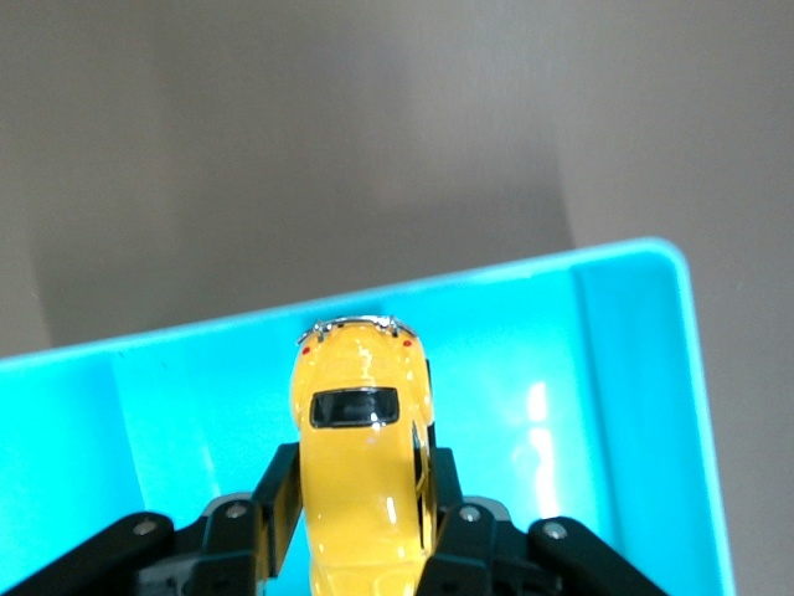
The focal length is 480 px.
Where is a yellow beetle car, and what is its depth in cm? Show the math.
Position in the image: (362, 402)
Edge pixels: (300, 456), (428, 455)
Size in pixels = √((428 − 300)² + (456 − 455)²) = 128 px
True size ≈ 3.9 cm
Distance from the camera = focal length × true size / size in pixels = 480 × 3.9 / 128 = 14.6 cm
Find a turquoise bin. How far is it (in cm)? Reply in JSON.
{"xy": [572, 404], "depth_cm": 28.4}
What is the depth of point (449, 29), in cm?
27.1
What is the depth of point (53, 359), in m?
0.21
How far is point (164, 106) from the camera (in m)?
0.29
